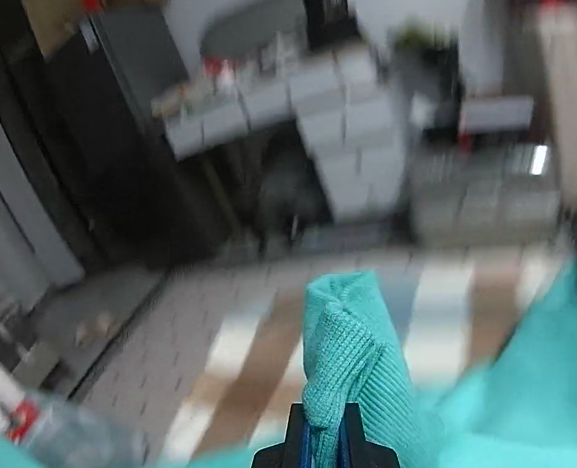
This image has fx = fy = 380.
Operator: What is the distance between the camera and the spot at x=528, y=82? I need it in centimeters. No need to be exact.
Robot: 108 centimeters
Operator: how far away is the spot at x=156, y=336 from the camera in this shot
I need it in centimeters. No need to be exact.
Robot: 142 centimeters
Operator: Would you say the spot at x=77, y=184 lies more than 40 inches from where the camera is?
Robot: yes
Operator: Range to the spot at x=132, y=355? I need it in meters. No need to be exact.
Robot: 1.37 meters
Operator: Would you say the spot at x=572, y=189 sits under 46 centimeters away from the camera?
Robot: no
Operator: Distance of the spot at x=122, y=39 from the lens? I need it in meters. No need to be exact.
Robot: 1.46 meters
